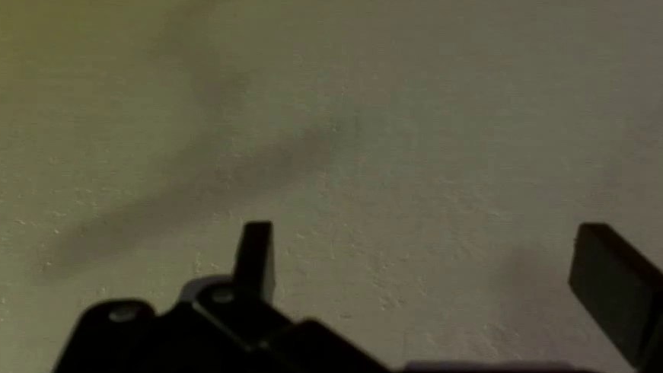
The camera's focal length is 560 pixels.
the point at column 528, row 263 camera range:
11.9 in
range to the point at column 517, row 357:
10.4 in
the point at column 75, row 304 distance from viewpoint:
14.4 in
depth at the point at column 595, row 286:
5.8 in
